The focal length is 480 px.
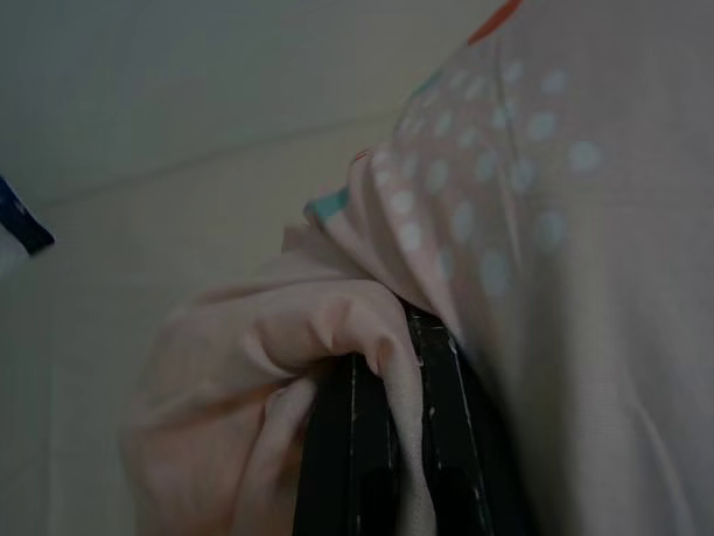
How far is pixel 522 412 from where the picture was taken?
0.071 metres

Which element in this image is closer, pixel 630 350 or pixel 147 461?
pixel 630 350

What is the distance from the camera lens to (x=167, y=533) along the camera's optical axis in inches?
4.39

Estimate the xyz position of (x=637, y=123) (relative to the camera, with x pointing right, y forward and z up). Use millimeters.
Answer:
(52, 88, 27)

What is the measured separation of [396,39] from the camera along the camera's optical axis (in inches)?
35.65

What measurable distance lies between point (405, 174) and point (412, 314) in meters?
0.035

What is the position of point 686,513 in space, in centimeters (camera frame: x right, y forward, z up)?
(4.1, 6.0, -3.1)

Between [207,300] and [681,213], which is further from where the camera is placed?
[207,300]

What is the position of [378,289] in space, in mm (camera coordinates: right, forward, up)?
(4, 94, -4)

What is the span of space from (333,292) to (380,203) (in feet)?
0.083

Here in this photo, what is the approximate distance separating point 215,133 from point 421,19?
442 millimetres

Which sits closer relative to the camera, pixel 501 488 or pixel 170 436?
pixel 501 488

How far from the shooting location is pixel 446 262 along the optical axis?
9.2 cm

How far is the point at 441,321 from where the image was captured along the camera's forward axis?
86mm

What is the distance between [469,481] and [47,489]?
56.8 centimetres

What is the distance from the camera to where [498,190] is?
0.302ft

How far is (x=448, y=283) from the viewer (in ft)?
0.294

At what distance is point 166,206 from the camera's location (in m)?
0.810

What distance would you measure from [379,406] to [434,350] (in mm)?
13

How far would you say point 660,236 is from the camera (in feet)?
0.248

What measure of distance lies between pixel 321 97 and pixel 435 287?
2.994ft
